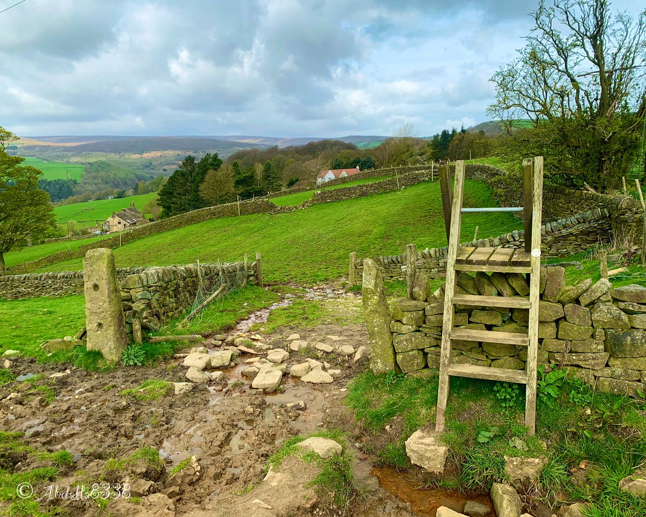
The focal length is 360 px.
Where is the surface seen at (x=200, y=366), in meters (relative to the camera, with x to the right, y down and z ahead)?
(-2.62, 2.31, 7.76)

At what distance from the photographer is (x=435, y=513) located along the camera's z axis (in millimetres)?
4121

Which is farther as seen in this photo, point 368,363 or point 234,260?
point 234,260

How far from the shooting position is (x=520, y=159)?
1712 cm

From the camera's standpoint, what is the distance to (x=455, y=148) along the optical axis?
58.0m

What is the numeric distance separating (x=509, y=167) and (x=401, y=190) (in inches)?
637

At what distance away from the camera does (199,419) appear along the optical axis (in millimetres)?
5844

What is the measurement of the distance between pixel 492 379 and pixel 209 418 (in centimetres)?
437

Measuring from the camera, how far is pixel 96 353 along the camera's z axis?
25.9 feet

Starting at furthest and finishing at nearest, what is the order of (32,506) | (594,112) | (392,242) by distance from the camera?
(392,242) → (594,112) → (32,506)

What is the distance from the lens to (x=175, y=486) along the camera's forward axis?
14.1 ft

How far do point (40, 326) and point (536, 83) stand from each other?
72.4ft

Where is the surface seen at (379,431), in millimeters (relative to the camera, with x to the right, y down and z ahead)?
(836, 2564, 5391)

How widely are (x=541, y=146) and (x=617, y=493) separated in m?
16.1

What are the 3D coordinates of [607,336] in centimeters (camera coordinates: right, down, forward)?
(386, 106, 492)

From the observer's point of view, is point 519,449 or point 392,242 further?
point 392,242

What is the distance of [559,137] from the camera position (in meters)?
16.0

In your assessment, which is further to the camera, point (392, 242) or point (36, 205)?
point (36, 205)

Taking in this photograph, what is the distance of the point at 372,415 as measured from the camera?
5590 mm

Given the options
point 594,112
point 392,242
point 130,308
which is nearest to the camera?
point 130,308

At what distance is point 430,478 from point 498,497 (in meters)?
0.80

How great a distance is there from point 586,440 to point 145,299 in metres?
9.44

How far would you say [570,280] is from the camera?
7.74 meters
